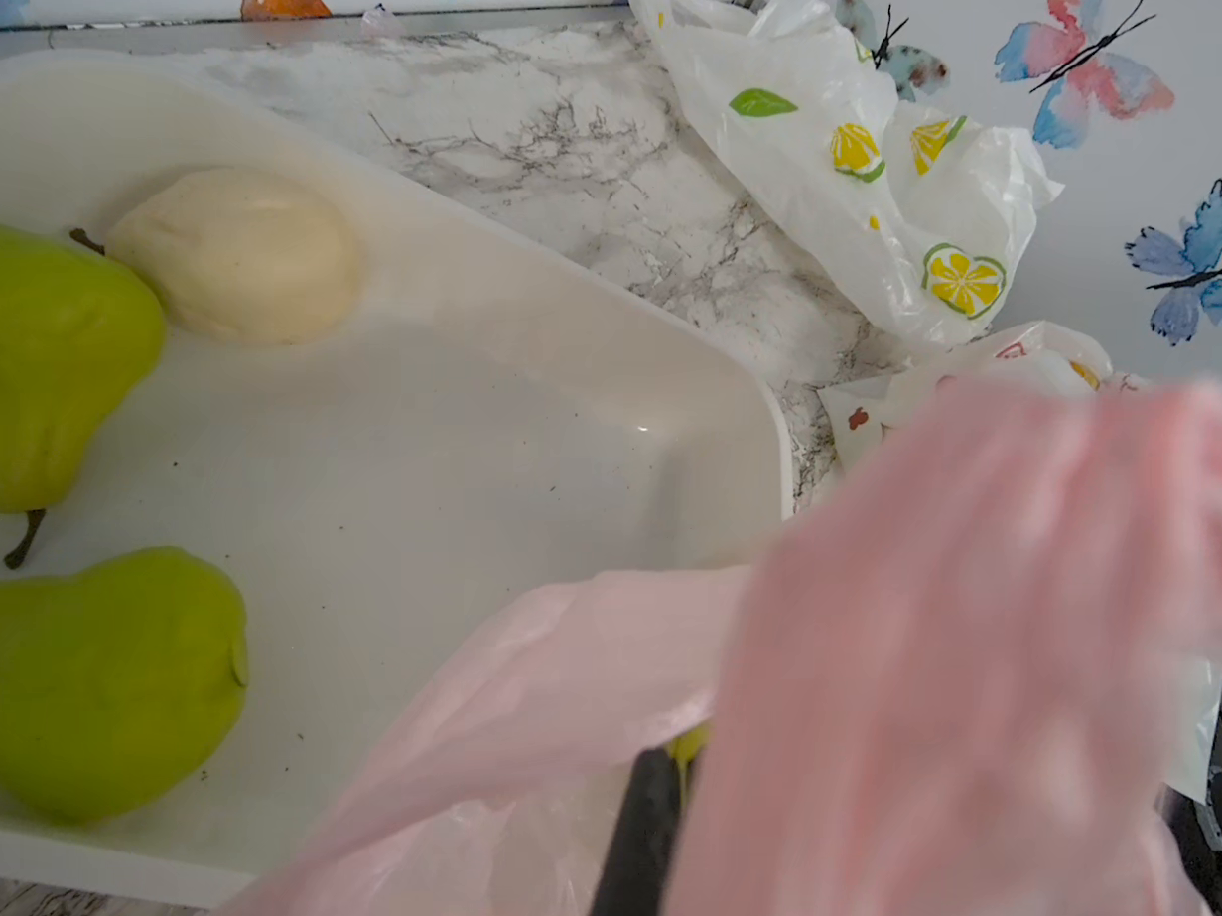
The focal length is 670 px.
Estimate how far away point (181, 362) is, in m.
0.291
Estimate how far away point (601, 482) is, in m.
0.365
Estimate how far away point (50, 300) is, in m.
0.221
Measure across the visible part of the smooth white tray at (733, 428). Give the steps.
Actual size: about 25.8 cm
Edges: (169, 903), (288, 122)
Size in the image = sqrt((288 - 169)^2 + (903 - 122)^2) = 790 px
